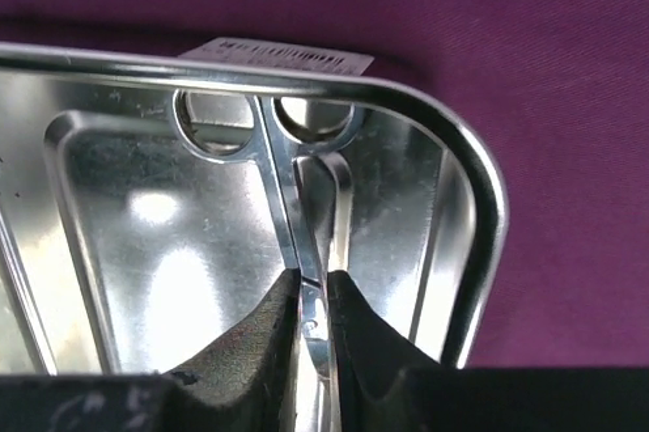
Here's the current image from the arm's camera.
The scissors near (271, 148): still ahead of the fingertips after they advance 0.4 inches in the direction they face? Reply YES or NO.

YES

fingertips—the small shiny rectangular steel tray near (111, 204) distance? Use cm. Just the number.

7.2

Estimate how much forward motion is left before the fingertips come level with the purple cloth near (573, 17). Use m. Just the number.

0.027

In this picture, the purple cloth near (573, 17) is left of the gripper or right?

right

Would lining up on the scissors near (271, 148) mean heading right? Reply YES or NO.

NO

